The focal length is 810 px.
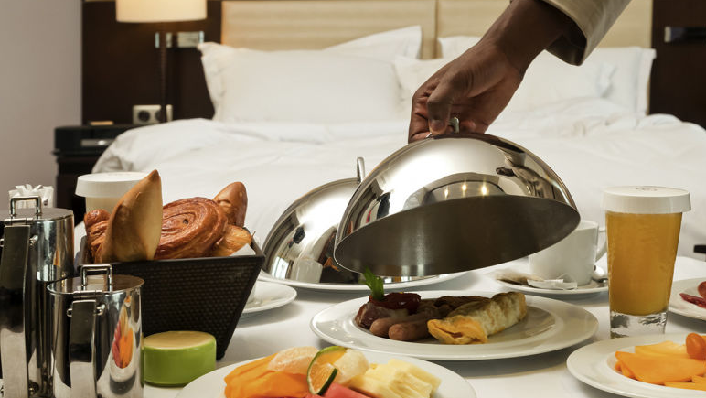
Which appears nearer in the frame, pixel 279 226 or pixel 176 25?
pixel 279 226

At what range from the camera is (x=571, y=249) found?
1175 millimetres

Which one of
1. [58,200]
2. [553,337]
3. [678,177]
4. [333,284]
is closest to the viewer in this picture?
[553,337]

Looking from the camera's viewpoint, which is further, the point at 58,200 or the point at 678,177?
the point at 58,200

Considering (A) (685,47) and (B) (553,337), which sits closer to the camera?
(B) (553,337)

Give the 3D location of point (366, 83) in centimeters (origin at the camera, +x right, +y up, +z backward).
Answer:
(6, 53, -373)

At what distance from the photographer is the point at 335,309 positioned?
1015 millimetres

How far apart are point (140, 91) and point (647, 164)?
2869 millimetres

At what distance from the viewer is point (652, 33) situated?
425 cm

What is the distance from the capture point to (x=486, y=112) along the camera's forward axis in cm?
114

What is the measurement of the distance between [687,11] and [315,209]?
12.1 ft

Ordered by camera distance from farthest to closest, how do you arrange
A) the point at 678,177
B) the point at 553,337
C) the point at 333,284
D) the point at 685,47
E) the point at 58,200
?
the point at 685,47, the point at 58,200, the point at 678,177, the point at 333,284, the point at 553,337

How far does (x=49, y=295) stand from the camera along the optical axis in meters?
0.68

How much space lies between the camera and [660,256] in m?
0.87

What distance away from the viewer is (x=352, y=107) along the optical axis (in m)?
3.66

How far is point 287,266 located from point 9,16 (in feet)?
12.2

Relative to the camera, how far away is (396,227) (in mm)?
909

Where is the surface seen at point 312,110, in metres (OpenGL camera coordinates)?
(-0.18, 0.40, -3.64)

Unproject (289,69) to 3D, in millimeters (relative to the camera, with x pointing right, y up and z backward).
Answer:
(-293, 598, -3740)

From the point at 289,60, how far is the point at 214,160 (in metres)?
1.35

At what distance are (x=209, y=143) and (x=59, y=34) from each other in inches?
72.0

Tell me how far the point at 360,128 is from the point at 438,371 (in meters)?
2.45

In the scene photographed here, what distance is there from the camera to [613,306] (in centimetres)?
90
